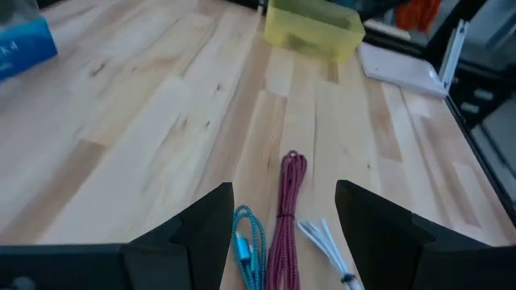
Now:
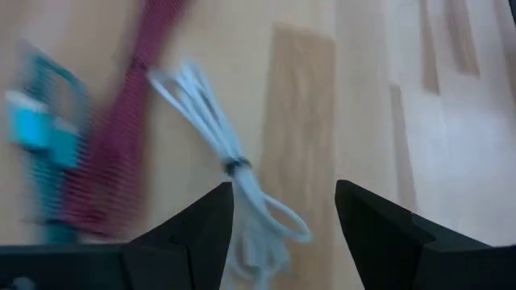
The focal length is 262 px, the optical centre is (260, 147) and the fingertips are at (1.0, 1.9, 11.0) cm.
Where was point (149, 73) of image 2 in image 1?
[295, 220]
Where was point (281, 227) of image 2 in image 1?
out of view
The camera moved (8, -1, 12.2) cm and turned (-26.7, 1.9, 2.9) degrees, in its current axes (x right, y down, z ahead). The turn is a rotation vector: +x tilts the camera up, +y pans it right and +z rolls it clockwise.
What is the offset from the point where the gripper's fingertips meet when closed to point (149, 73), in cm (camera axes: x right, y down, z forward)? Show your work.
In image 1: (295, 220)
Lens distortion: small
Corrected for the turn = (295, 220) rotated by (26.7, -1.9, -2.9) degrees = (286, 94)
Parallax in x = 286 − 149 = 137 px
Pixels from centre = 286 − 260 = 26 px
Depth = (focal length × move right − pixels from centre × move ahead) / parallax = (262 × 8 − 26 × 12.2) / 137 = (2096 − 317.2) / 137 = 1778.8 / 137 = 13.0 cm
Right of the camera = (x − centre x) × depth / focal length = (149 − 260) × 13.0 / 262 = -5.5 cm
Down from the camera = (y − centre y) × depth / focal length = (73 − 147) × 13.0 / 262 = -3.7 cm
Offset = (right, down, depth) − fingertips = (-5.5, -3.7, 13.0) − (1.0, 1.9, 11.0) = (-6.5, -5.6, 2.0) cm
Between the fingers? no
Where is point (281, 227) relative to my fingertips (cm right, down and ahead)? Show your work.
In image 1: out of view, so can't triangulate
Estimated depth ≈ 13.2 cm
Right of the camera = (x − centre x) × depth / focal length = (281 − 260) × 13.2 / 262 = 1.1 cm
Down from the camera = (y − centre y) × depth / focal length = (227 − 147) × 13.2 / 262 = 4.0 cm
Offset = (right, down, depth) − fingertips = (1.1, 4.0, 13.2) − (1.0, 1.9, 11.0) = (0.1, 2.1, 2.2) cm
Between the fingers? no
